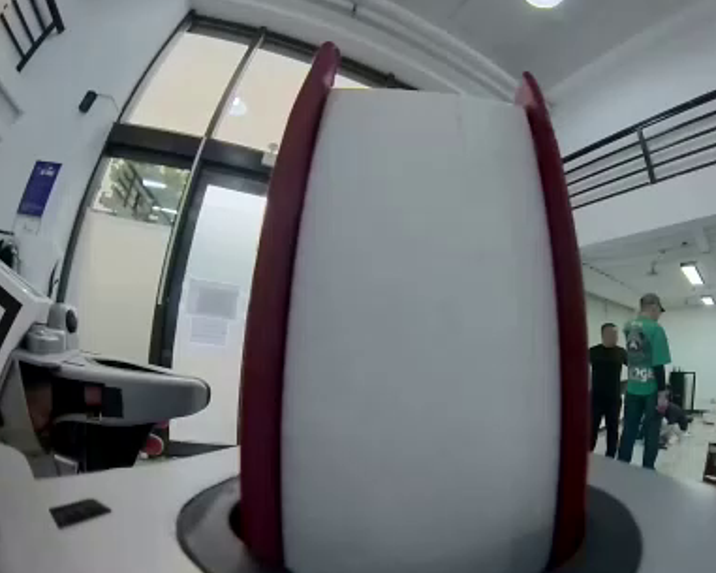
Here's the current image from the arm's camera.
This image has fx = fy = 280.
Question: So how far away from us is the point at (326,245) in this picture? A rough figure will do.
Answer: Approx. 6 centimetres.

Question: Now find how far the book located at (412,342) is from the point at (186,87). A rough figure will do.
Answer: Approx. 363 centimetres.

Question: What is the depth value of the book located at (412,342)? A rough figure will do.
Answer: Approx. 6 centimetres.

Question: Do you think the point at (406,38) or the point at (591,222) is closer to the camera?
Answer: The point at (591,222).

